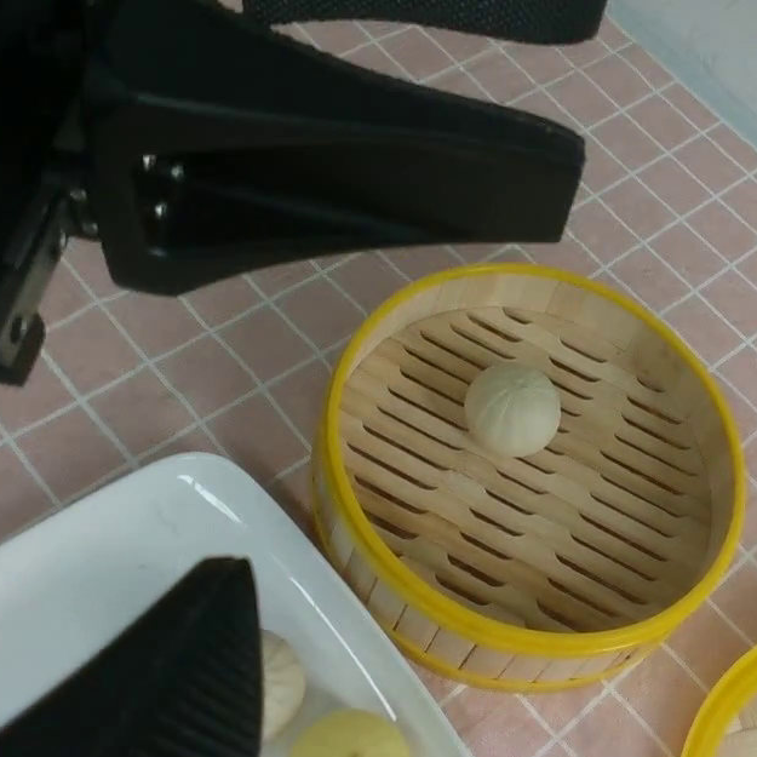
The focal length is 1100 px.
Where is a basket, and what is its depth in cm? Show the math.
Location: (531, 563)
Opposite edges: (385, 304), (660, 641)
Size in pixels = sqrt((660 - 385)**2 + (641 - 304)**2) = 435 px
Actual size ~ 22.6 cm
Depth = focal length * actual size / size in pixels = 1100 * 22.6 / 435 = 57.1 cm
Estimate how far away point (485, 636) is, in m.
0.506
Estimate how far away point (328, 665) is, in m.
0.537
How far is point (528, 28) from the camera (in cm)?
22.7
